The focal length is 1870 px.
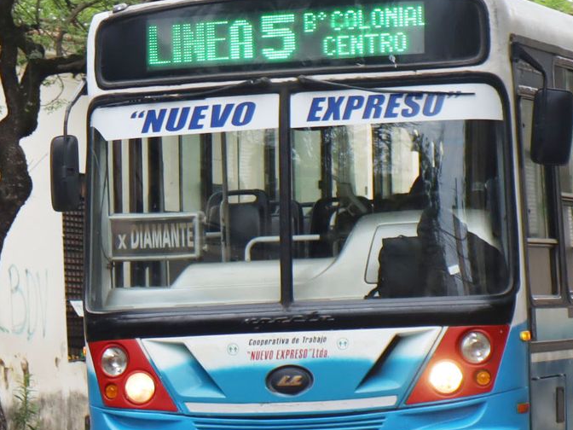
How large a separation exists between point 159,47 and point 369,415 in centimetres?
250

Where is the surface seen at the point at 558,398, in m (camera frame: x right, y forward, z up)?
(1.60, 10.92, -1.08)

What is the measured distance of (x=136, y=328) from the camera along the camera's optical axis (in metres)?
10.6

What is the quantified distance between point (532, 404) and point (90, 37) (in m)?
3.35

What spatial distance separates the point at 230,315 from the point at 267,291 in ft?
0.80

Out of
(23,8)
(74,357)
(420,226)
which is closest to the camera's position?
(420,226)

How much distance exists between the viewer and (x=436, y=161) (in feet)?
33.8

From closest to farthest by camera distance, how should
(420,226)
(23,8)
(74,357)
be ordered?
(420,226) < (23,8) < (74,357)

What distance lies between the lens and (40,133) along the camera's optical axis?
2102 cm

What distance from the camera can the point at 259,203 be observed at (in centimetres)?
1040

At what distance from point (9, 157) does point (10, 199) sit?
343 mm

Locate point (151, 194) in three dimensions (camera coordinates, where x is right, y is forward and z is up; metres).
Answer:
(-0.77, 10.65, 0.11)

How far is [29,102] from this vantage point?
15.1 metres

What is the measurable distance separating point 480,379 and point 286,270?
122 centimetres

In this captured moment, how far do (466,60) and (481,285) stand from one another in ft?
4.13

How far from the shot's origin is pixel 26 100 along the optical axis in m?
15.1

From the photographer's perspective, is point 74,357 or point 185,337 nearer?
point 185,337

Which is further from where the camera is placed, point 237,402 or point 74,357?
point 74,357

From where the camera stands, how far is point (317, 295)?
33.9ft

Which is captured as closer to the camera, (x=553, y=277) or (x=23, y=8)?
(x=553, y=277)

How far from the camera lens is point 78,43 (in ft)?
57.4

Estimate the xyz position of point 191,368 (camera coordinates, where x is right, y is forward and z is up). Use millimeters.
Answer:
(-537, 10536, -870)

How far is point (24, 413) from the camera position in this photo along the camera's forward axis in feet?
58.9
